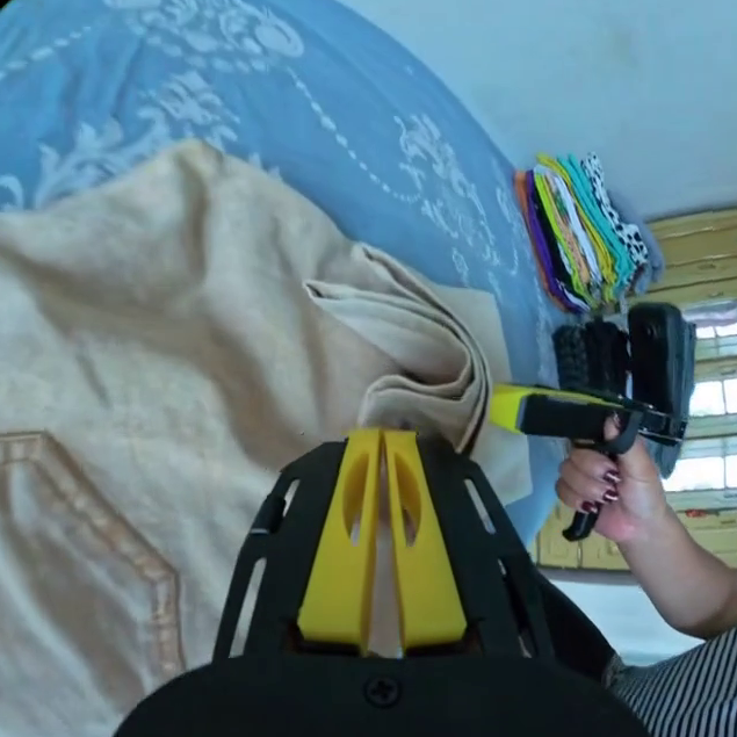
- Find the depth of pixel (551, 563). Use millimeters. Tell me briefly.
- Roughly 2138 millimetres from the viewpoint.
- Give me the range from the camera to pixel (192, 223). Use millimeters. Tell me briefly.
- About 191 millimetres.
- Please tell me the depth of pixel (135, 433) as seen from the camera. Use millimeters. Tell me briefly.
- Its depth is about 145 millimetres.
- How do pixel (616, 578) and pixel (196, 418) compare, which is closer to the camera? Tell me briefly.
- That would be pixel (196, 418).
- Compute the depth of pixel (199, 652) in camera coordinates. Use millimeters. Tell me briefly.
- Pixel (199, 652) sits about 126 millimetres away.
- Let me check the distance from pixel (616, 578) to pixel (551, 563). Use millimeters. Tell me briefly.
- Best guess: 609 millimetres.
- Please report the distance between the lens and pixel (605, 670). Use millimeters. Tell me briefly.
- Roughly 364 millimetres.
